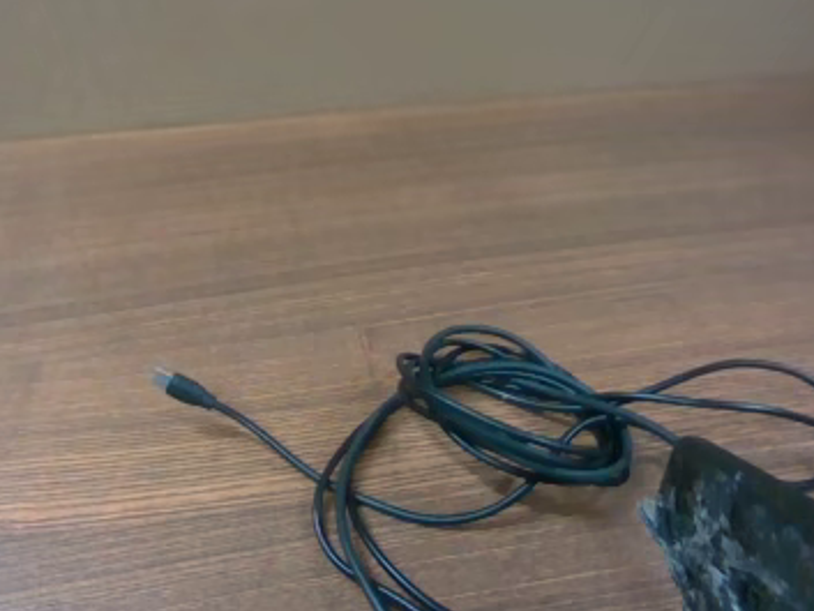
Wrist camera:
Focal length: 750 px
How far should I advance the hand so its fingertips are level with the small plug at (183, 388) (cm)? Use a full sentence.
Ignoring sideways offset, the small plug at (183, 388) is ahead of the fingertips along the gripper's axis by 19.4 cm.

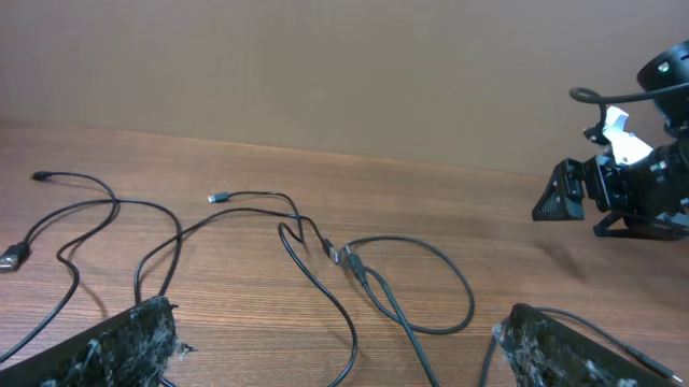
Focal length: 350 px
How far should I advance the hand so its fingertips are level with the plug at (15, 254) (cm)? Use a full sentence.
Ignoring sideways offset, the plug at (15, 254) is ahead of the fingertips along the gripper's axis by 18.3 cm.

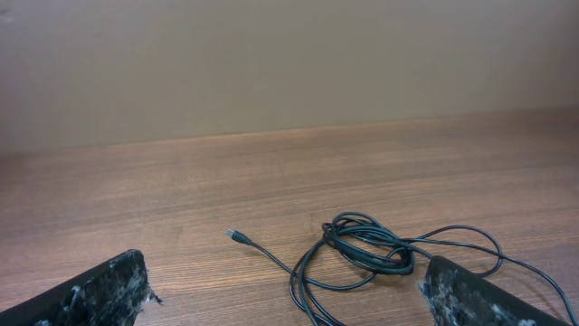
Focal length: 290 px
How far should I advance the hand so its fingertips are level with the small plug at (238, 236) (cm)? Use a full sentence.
Ignoring sideways offset, the small plug at (238, 236) is ahead of the fingertips along the gripper's axis by 19.1 cm.

